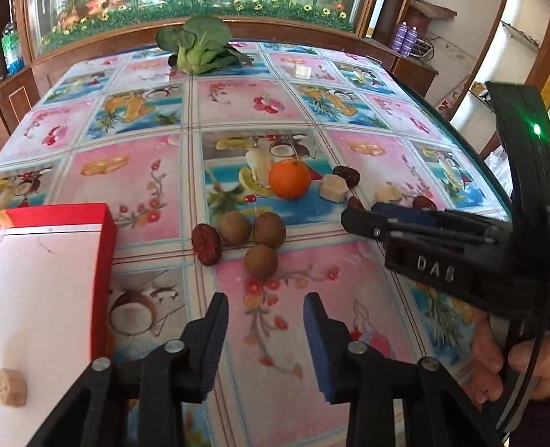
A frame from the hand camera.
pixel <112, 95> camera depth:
28 cm.
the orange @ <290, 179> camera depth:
19 cm.
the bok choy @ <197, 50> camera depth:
30 cm.
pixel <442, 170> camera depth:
30 cm.
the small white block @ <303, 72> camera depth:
37 cm.
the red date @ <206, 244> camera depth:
15 cm.
